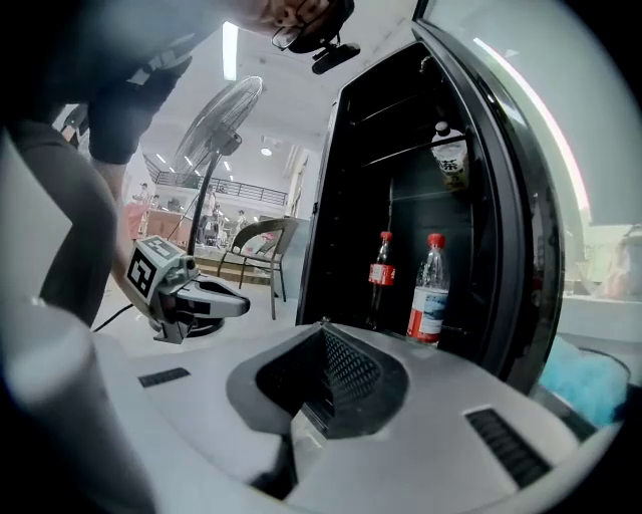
Q: Assess if pixel 461,252 is at a larger distance from the camera than pixel 278,261. Yes or no?
A: no
Q: Pixel 283,245 further away than pixel 192,237? Yes or no?
A: yes
Q: is pixel 222,287 nearer to camera compared to pixel 228,191
Yes or no?
A: yes
Q: Is pixel 212,335 less than 40 centimeters away from where the picture was taken? Yes or no?
A: no
Q: Pixel 461,252 to pixel 278,261, how far in cm?
A: I get 110.0 centimeters.
